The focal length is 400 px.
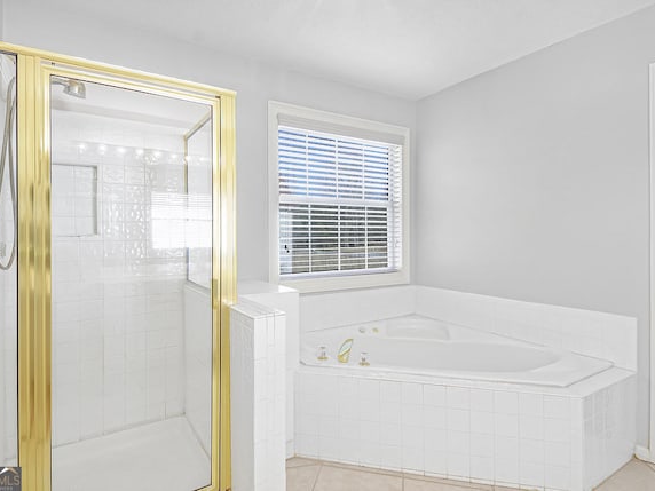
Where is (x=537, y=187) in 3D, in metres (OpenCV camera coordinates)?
(1.42, -0.40, 2.75)

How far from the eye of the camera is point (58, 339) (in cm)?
150

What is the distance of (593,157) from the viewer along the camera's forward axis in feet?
8.06

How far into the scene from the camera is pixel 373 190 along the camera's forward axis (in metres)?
3.50

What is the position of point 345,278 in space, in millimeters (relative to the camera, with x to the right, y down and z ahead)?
(142, 270, 3258)

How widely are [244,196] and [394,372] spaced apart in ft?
5.01

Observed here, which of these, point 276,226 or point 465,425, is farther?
point 276,226

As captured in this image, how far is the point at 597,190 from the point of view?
245 centimetres

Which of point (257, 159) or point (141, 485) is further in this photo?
point (257, 159)

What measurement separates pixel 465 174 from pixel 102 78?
2.61m

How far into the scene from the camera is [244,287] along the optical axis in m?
2.43

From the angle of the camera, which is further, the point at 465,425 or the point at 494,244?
the point at 494,244

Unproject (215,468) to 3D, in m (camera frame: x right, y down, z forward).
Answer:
(-0.52, 1.03, 1.83)

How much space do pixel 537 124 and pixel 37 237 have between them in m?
2.91

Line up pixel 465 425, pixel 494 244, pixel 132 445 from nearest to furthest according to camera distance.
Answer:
pixel 132 445, pixel 465 425, pixel 494 244

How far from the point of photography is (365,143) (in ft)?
11.3

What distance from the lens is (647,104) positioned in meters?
2.24

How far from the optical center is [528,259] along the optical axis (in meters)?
2.83

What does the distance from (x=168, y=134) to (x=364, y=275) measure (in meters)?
2.10

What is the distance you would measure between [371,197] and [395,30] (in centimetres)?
138

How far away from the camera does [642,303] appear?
228 cm

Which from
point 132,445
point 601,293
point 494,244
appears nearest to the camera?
point 132,445

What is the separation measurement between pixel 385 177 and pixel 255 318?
2284mm
